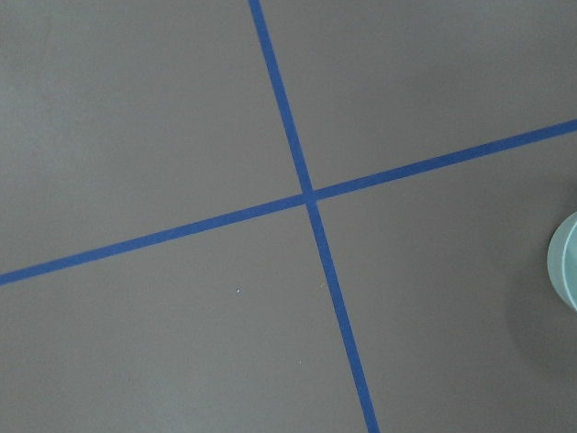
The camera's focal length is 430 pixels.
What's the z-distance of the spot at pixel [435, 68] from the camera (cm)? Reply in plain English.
The camera sees the spot at pixel [435, 68] at a depth of 38.5 cm.

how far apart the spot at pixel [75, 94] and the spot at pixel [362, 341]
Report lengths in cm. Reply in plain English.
The spot at pixel [75, 94] and the spot at pixel [362, 341] are 35.6 cm apart.

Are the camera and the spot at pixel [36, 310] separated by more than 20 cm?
yes

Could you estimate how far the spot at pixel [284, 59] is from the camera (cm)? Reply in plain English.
The camera's distance to the spot at pixel [284, 59] comes out to 39.3 cm.

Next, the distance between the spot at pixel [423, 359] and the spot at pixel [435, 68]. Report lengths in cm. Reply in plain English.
A straight line from the spot at pixel [423, 359] to the spot at pixel [435, 68] would be 26.4 cm long.

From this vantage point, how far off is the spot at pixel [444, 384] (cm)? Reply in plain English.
The camera sees the spot at pixel [444, 384] at a depth of 38.7 cm.

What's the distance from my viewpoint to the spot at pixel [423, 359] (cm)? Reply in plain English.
The distance from the camera to the spot at pixel [423, 359] is 38.8 cm.

